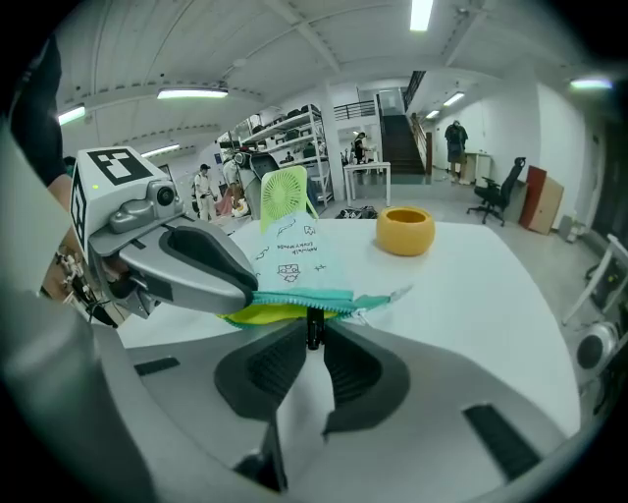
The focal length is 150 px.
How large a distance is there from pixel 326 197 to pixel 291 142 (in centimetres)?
137.2

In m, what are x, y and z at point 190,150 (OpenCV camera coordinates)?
(-5.097, -4.058, 4.338)

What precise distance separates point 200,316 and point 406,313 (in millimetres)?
285

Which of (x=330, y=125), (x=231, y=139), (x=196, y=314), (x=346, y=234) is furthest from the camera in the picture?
(x=231, y=139)

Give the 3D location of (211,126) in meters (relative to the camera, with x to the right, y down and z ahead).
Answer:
(-3.319, -3.948, 3.338)

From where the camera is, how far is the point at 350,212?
7.104ft

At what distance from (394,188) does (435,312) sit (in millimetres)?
3385

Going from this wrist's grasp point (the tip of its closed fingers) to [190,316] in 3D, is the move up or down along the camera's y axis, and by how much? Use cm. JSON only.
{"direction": "down", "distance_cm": 5.5}

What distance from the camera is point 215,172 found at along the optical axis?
5.66 m

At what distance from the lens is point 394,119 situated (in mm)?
4349

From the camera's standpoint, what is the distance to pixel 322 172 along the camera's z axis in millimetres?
2814

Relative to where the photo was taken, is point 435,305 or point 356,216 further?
point 356,216

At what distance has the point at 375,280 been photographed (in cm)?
19.3

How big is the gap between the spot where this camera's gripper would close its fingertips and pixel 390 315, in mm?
98

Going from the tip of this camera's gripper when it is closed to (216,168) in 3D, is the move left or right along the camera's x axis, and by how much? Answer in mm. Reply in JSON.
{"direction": "left", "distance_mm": 4597}

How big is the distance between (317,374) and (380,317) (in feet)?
0.28

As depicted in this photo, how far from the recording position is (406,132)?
422.3 cm

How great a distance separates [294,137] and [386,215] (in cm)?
340.5

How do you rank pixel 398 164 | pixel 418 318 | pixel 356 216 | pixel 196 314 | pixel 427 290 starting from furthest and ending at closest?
1. pixel 398 164
2. pixel 356 216
3. pixel 196 314
4. pixel 427 290
5. pixel 418 318

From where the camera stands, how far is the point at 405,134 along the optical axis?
4.24m

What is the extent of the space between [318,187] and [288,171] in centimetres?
321.1

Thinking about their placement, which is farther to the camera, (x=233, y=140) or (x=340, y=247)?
(x=233, y=140)

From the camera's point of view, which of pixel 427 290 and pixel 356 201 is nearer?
pixel 427 290

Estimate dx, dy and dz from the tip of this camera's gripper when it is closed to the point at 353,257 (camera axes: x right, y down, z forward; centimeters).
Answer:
(7.1, -4.0, 13.7)

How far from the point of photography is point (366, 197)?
3.23 m

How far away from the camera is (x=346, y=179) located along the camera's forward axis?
2.56 m

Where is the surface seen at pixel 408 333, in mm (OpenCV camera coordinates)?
(93, 83, 123)
